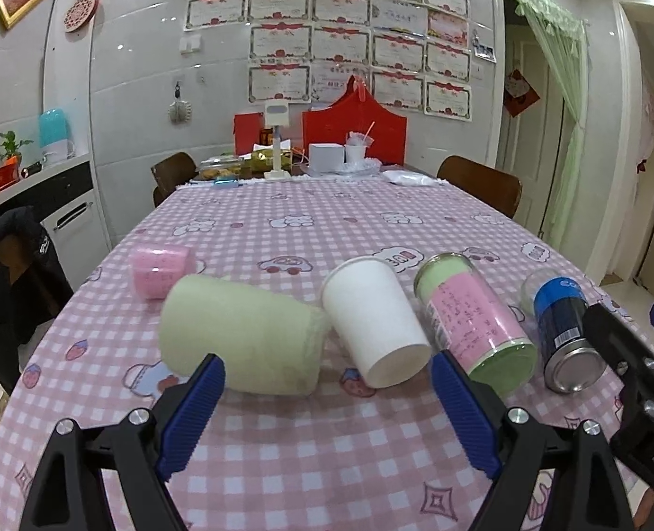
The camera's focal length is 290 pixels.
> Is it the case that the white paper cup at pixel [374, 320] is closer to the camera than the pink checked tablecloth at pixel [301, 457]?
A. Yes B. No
B
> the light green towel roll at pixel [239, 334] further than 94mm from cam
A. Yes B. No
A
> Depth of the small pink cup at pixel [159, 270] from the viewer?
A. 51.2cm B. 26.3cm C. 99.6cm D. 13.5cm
B
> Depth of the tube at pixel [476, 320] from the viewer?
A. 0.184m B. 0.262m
A
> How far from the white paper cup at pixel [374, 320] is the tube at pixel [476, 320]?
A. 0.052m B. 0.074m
B
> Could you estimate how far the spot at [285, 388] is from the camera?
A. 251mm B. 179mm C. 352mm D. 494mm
B
